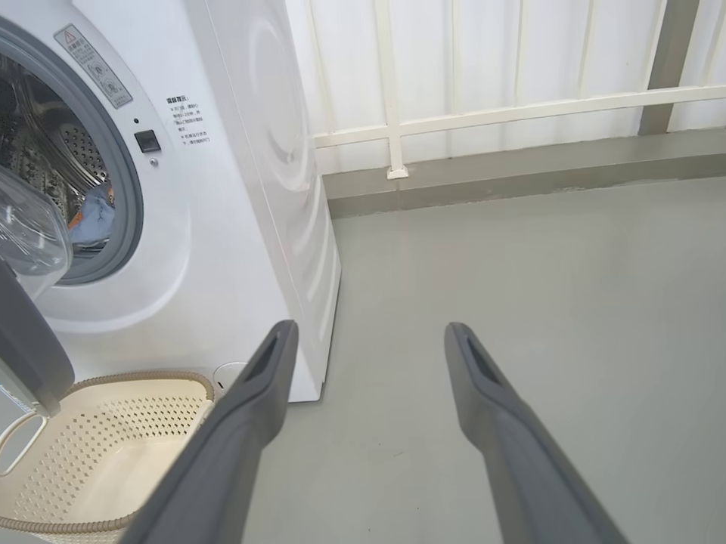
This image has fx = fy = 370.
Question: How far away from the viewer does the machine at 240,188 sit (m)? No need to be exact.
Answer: 0.40 metres

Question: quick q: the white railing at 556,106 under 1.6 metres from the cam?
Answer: yep

